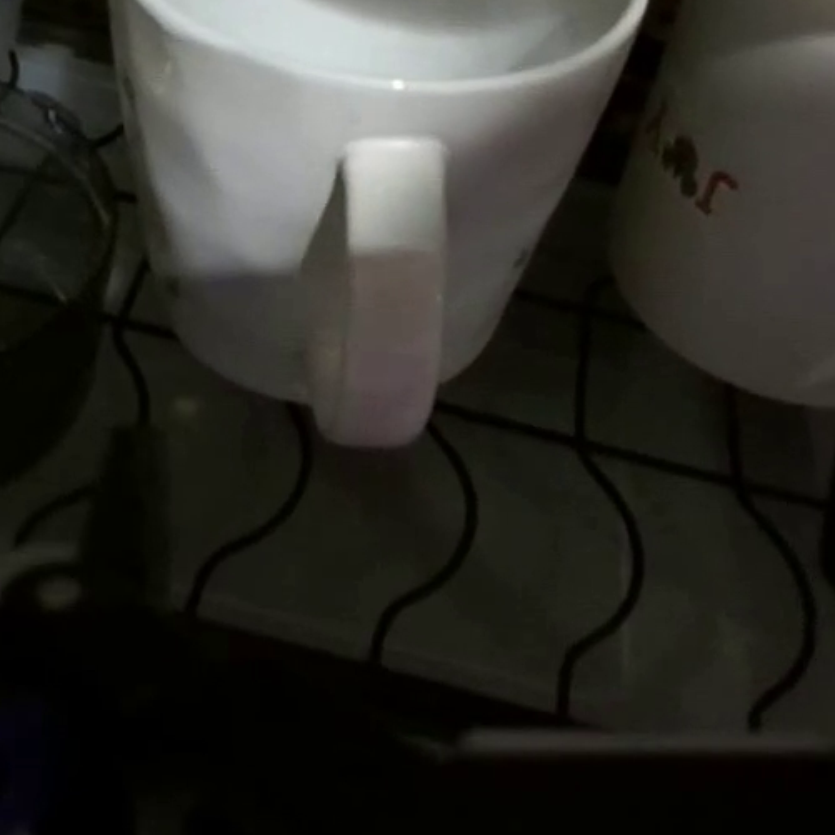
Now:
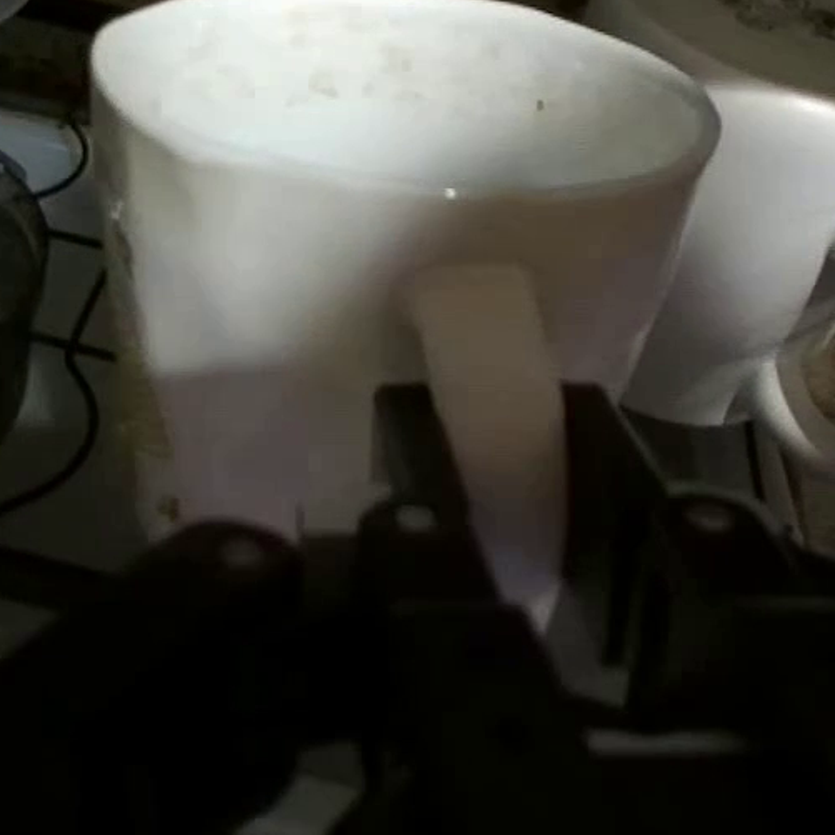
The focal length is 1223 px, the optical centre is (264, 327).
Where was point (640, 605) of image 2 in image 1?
on the gripper
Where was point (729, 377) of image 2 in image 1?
out of view
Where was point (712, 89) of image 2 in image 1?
out of view
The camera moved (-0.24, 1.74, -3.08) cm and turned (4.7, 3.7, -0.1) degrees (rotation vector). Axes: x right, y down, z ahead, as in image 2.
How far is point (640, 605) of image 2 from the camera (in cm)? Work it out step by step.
Same point in image 1: it moves with the camera, so can't triangulate
Depth by eye ≈ 13.2 cm
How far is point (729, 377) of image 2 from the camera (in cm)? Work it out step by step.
Same point in image 1: out of view, so can't triangulate
Depth by eye ≈ 32.0 cm
